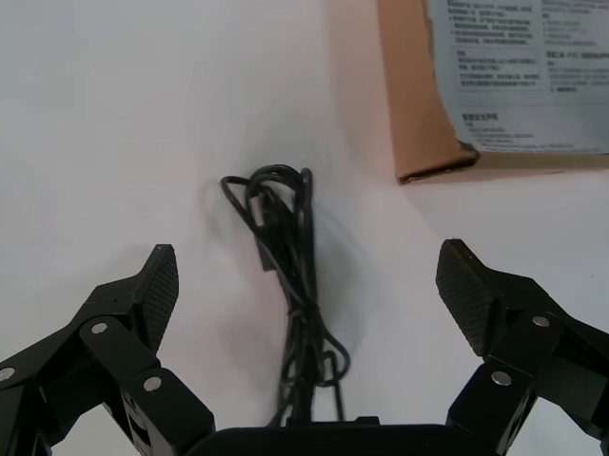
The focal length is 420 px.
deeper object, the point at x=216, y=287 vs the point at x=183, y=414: the point at x=216, y=287
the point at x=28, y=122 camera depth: 6 inches
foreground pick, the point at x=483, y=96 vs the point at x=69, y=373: the point at x=69, y=373
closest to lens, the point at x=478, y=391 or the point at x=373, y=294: the point at x=478, y=391
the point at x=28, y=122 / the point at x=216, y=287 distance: 4 inches
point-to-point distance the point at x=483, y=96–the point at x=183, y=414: 9 inches
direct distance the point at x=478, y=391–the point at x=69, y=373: 3 inches
